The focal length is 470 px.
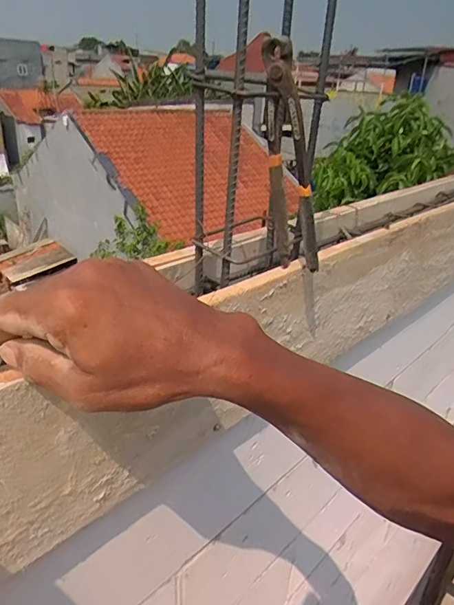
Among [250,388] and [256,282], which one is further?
[256,282]

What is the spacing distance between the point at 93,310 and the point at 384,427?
0.637 feet

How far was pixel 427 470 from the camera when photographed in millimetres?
307

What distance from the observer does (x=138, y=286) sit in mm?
270

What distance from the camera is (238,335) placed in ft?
0.89

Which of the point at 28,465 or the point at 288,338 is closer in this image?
the point at 28,465

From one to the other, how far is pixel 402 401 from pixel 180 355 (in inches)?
6.68

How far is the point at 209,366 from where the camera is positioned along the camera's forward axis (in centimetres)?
25.7

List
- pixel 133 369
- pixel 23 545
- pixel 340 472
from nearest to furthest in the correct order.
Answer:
pixel 133 369
pixel 340 472
pixel 23 545

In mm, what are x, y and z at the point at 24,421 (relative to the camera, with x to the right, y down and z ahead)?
(-139, 82, 321)

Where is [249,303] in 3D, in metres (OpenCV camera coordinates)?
(0.022, 0.001, 0.465)

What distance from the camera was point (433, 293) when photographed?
0.87 meters

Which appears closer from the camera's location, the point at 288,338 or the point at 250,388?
the point at 250,388

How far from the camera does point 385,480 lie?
0.30 m

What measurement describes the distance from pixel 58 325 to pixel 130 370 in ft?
0.14

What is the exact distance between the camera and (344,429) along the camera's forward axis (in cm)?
28.5

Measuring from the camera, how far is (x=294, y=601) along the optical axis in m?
1.00

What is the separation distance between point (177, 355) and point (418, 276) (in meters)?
0.63

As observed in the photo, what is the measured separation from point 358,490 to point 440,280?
65.4 centimetres

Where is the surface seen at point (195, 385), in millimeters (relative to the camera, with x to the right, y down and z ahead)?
(-18, 46, 258)

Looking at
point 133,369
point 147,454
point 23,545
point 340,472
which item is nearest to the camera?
point 133,369

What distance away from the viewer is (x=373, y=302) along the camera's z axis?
0.68m

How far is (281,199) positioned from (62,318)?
29.5 cm
